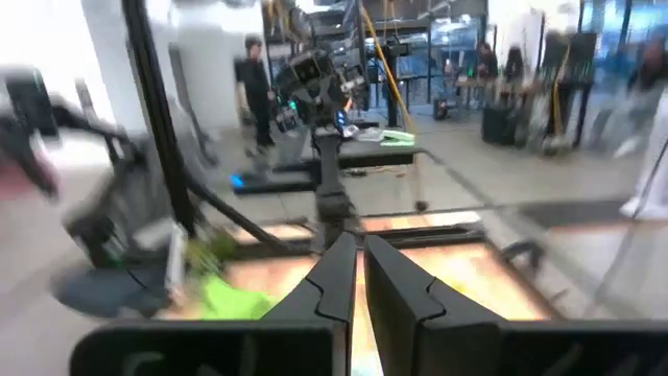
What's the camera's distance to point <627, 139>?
3.76 meters
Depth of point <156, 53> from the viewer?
0.71 meters
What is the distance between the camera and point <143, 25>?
0.67 meters
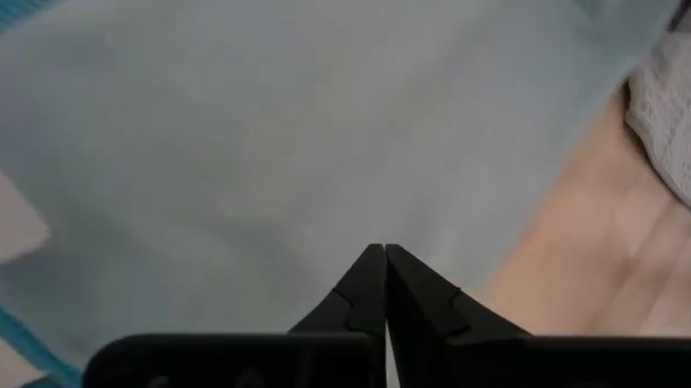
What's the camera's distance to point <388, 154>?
0.15 meters
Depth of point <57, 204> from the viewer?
0.10 meters
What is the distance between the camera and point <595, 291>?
0.23 meters
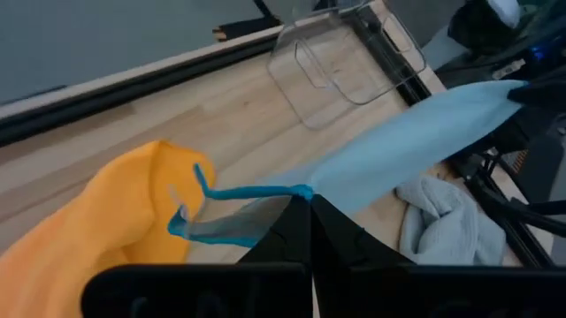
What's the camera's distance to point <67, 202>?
0.29 meters
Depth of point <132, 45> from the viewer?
1.29 meters
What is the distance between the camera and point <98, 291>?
0.04 meters
